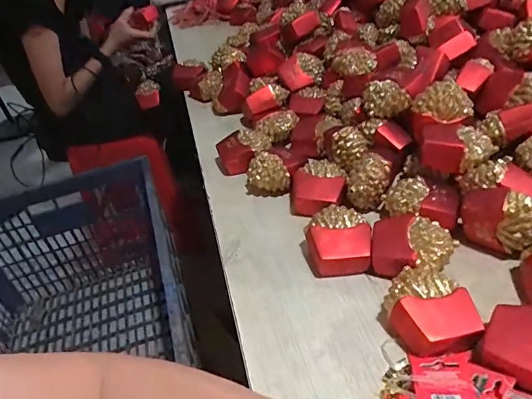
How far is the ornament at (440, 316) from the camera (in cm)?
40.3
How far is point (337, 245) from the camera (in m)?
0.461
